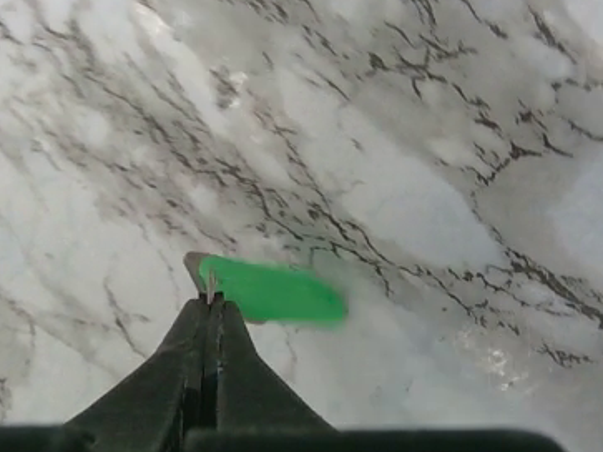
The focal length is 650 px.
How far off is the point at x=0, y=9 from whoever took this picture? A rough figure will do. Answer in a sentence. Answer: That's 196 mm.
depth check: the point at x=379, y=406 beyond the point at x=163, y=402? Answer yes or no. Answer: yes
Quick one: depth of the point at x=258, y=19? A rough figure will do. Tell me briefly. Answer: Roughly 175 mm from the viewpoint.
closest to cam between the point at x=40, y=348 and the point at x=236, y=379? Tell me briefly. Answer: Closer: the point at x=236, y=379
